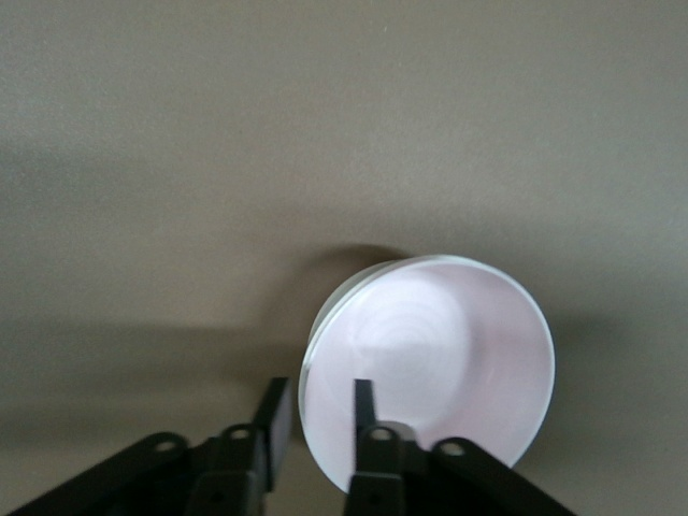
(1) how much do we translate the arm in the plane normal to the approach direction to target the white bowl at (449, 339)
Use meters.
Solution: 0.062 meters right, 0.020 meters up
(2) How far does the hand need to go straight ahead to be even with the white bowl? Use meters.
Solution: ~0.047 meters
